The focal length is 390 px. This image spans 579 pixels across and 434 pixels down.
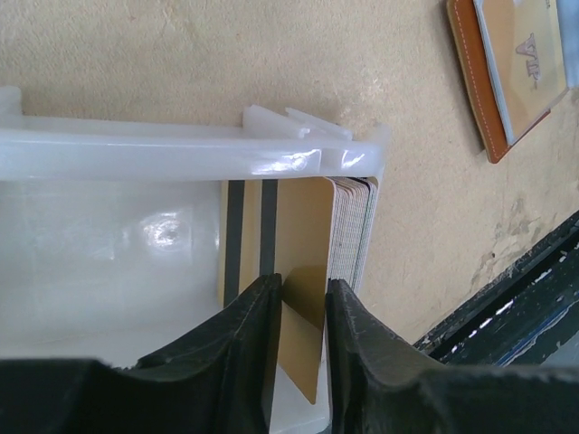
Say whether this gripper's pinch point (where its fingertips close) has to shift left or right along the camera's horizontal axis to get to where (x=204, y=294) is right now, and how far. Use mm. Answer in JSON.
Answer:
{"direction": "left", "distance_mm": 49}

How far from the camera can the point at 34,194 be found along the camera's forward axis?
0.162 m

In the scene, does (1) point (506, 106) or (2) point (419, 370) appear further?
(1) point (506, 106)

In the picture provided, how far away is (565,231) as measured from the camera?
0.310 meters

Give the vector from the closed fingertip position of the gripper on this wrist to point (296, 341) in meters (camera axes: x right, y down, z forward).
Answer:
(-0.003, 0.018, -0.011)

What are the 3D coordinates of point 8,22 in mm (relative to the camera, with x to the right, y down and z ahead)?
(-94, -66, 139)

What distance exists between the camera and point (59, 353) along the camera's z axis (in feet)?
0.606

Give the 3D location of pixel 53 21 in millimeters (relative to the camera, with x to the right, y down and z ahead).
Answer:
(-82, -69, 143)

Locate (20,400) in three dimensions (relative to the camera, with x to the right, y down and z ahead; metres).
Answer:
(-0.021, 0.015, 0.032)

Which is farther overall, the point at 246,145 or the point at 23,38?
the point at 23,38

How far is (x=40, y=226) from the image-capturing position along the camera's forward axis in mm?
167

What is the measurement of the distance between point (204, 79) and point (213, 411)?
0.456 ft

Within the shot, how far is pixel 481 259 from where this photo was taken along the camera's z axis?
281 millimetres

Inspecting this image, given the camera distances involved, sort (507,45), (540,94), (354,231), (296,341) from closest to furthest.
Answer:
(296,341), (354,231), (507,45), (540,94)

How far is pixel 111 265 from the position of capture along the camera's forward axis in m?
0.183

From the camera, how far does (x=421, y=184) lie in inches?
9.12

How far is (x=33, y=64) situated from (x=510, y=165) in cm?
26.7

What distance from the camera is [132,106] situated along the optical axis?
0.530 ft

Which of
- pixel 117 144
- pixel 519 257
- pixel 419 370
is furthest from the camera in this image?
pixel 519 257

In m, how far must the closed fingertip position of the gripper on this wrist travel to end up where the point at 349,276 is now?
0.027

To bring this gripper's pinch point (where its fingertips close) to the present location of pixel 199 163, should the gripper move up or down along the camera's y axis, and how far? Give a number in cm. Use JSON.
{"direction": "up", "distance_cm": 3.9}

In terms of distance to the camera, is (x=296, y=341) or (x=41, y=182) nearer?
(x=296, y=341)

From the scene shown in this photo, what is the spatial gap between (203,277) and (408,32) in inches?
6.37

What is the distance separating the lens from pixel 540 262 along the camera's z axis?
1.026 feet

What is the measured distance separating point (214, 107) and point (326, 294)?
0.099m

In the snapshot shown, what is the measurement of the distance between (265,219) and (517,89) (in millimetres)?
170

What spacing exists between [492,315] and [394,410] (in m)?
0.316
